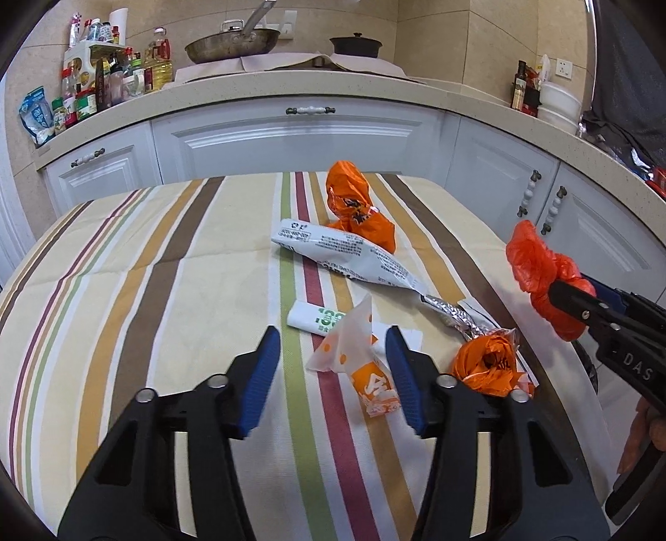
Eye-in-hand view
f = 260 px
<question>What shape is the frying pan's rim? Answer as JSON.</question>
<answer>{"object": "frying pan rim", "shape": "round"}</answer>
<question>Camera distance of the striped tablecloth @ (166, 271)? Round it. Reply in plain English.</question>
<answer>The photo places the striped tablecloth @ (166, 271) at a depth of 0.20 metres.</answer>
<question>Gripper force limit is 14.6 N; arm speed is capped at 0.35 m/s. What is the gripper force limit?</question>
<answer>14.6 N</answer>
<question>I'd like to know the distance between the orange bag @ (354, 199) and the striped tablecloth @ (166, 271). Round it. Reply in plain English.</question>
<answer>The 3D distance between the orange bag @ (354, 199) and the striped tablecloth @ (166, 271) comes to 0.19 metres.</answer>
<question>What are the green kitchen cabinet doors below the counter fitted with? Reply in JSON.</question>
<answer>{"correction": "the cabinet doors are white, not green", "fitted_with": "handles"}</answer>
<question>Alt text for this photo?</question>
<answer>A gripper's view of crumpled wrappers and tubes on a cloth-covered table in a kitchen.</answer>
